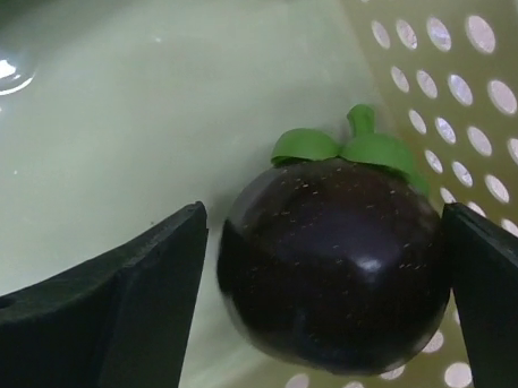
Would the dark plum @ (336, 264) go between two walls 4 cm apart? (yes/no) no
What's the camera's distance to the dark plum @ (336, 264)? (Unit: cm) The dark plum @ (336, 264) sits 10.7 cm from the camera.
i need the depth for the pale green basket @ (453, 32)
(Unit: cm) The pale green basket @ (453, 32) sits 11.1 cm from the camera.
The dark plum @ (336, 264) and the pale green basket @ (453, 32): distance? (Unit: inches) The direct distance between the dark plum @ (336, 264) and the pale green basket @ (453, 32) works out to 2.3 in.
